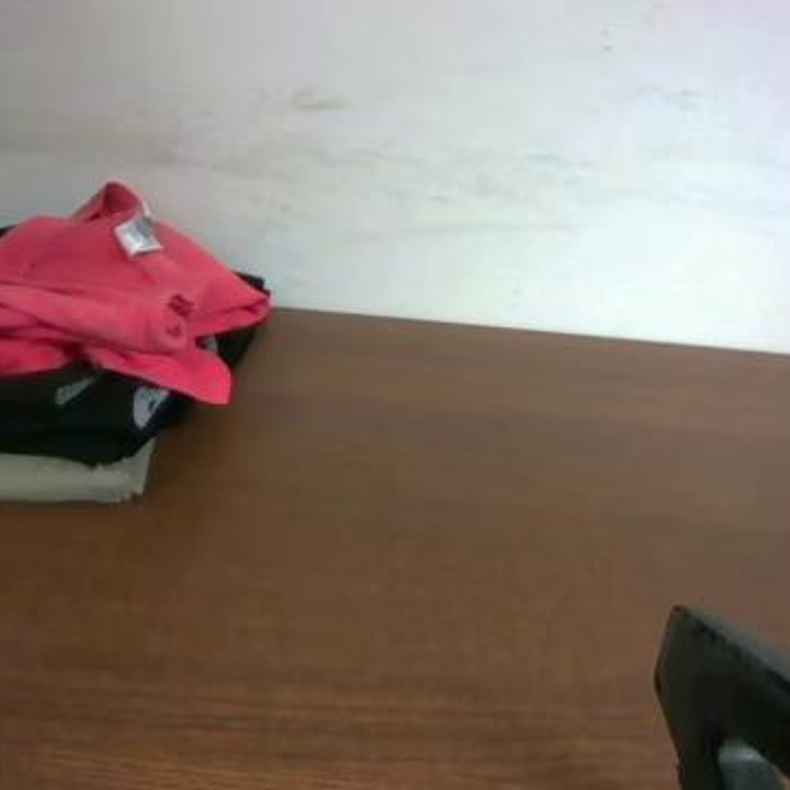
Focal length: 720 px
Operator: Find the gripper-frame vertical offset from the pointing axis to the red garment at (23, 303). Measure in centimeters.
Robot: Down: 5.6 cm.
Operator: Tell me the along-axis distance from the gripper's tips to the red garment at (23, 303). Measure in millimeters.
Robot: 311 mm.
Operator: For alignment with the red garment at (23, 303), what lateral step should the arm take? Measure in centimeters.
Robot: Left: 16.7 cm.
